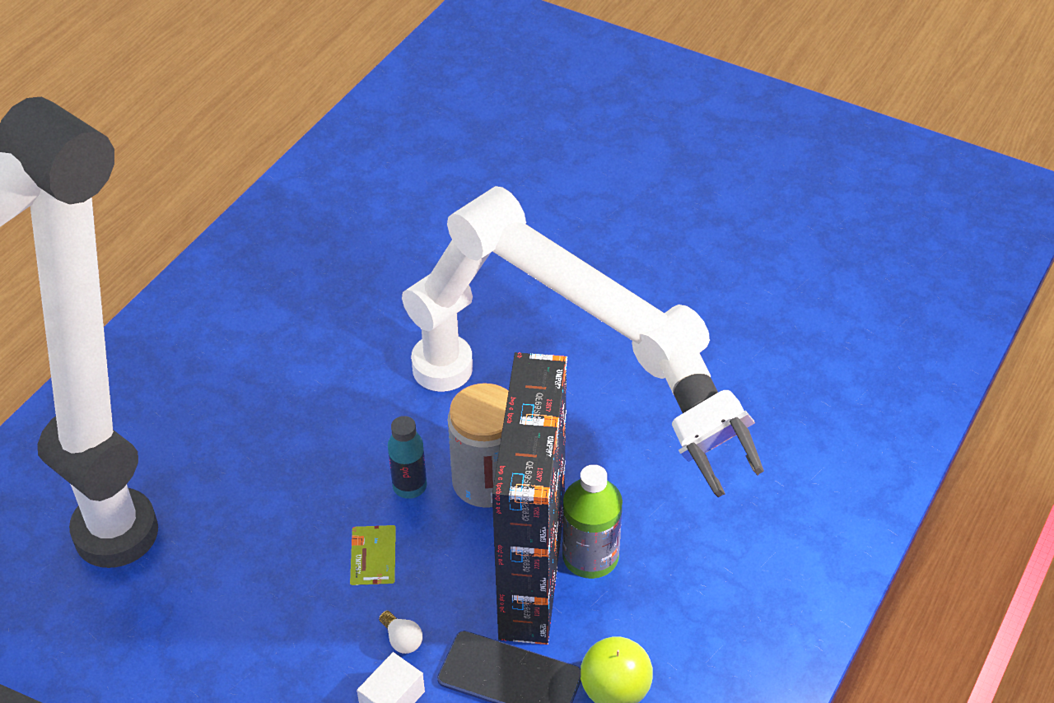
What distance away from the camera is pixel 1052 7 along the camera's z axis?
383.2 centimetres

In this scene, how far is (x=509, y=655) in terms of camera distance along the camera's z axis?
69.80 inches

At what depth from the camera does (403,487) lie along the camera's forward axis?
1919 millimetres

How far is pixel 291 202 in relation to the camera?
2309 millimetres

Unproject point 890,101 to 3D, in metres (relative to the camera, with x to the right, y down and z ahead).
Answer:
(0.852, -0.585, 3.590)

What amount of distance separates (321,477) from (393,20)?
83.01 inches

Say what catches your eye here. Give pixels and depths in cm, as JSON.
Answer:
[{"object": "card", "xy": [373, 555], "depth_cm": 187.7}]

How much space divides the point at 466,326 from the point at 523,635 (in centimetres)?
51.4

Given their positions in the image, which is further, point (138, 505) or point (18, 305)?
point (18, 305)

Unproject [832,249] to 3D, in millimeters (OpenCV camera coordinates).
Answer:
(445, -149, 2232)

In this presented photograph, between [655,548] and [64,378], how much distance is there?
0.73 metres

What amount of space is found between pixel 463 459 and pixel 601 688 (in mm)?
335

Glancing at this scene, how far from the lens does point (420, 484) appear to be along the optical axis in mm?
1924

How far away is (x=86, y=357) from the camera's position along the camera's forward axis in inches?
65.15

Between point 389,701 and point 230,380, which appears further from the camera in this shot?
point 230,380

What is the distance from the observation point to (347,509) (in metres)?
1.93

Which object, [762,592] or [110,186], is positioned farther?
[110,186]

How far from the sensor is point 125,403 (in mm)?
2045
